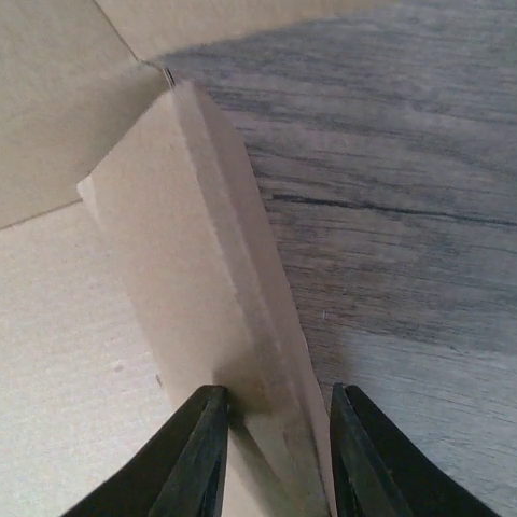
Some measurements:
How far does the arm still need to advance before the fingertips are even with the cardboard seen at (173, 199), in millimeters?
17
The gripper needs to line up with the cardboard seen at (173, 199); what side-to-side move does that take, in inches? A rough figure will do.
1 to the left
